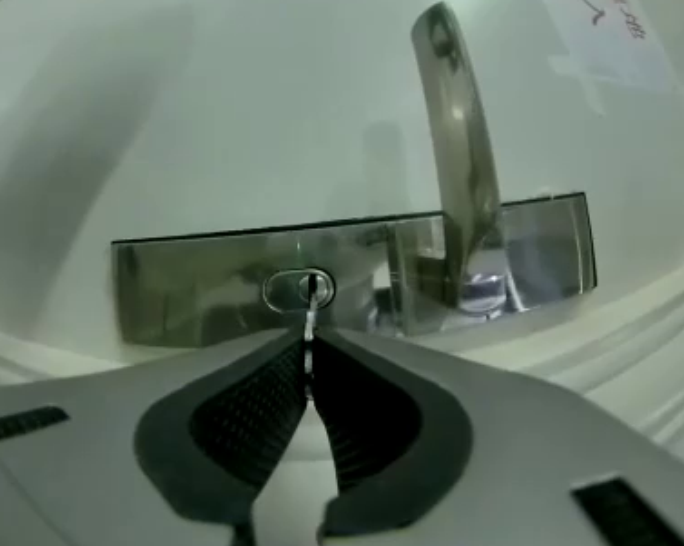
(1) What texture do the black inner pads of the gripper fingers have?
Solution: Small raised bumps and ridges
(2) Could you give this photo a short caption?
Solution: Gripper holding a key in a door lock
(3) Next: the handle at (449, 142) or the lock plate at (202, 282), which is closer to the camera?
Solution: the handle
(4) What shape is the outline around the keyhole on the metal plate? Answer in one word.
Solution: Oval
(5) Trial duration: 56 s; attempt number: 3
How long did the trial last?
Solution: 56 s
(6) The spot at pixel (423, 291) and the spot at pixel (443, 109): which of them is farther from the lens?
Solution: the spot at pixel (423, 291)
